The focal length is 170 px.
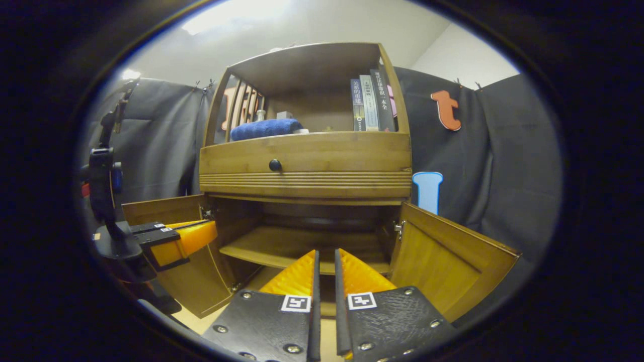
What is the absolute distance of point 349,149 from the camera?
270mm

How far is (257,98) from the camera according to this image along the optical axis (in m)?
0.587

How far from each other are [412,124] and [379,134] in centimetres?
50.0

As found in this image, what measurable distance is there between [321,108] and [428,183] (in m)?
0.580

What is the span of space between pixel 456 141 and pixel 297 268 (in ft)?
2.924

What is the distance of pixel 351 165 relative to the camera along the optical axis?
27.1 cm

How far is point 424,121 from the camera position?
588 mm

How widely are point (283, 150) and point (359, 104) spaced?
26.0 cm

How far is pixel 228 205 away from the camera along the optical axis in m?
0.431

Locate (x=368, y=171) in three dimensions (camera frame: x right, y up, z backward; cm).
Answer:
(7.8, 2.7, -26.9)

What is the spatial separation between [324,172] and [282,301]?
240 millimetres

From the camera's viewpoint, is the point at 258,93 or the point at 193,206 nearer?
the point at 193,206

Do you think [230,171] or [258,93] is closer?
[230,171]

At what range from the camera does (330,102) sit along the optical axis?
586 mm

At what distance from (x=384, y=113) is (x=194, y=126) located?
84.9 centimetres

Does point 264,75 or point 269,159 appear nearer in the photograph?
point 269,159

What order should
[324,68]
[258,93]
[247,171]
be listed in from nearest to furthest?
[247,171], [324,68], [258,93]

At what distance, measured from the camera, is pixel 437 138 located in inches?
23.11

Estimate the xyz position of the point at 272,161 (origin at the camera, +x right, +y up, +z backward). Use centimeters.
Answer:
(-9.1, 4.9, -28.0)

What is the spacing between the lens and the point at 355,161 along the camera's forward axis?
0.885 feet

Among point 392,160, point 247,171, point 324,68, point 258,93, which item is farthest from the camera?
point 258,93

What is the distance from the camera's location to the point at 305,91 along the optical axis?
59.6cm

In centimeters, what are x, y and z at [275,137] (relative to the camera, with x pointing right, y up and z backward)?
(-9.1, 10.4, -28.5)
